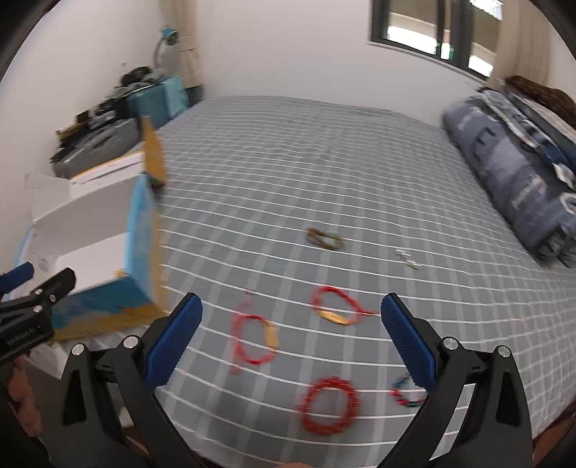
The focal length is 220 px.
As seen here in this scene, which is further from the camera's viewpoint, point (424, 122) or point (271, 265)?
point (424, 122)

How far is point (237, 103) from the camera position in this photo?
3.298 feet

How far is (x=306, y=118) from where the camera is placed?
0.897 meters

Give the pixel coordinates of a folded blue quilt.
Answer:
[522,168]

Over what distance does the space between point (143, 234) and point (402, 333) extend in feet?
1.091

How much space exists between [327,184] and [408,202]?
0.703ft

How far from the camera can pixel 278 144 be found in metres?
0.726

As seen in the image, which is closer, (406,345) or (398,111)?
(406,345)

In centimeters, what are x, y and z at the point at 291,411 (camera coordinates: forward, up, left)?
(19.4, -20.1, 0.3)

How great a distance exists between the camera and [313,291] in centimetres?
31.5

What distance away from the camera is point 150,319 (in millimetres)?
253

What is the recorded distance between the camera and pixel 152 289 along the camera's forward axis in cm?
24.7

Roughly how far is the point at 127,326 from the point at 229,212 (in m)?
0.295

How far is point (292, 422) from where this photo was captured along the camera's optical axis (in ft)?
0.603

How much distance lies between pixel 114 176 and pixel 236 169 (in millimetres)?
374

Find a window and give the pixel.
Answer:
[432,32]

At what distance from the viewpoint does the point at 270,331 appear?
0.270 metres

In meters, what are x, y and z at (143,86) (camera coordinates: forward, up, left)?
(0.760, 0.774, 0.784)

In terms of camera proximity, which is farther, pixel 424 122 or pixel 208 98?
pixel 208 98
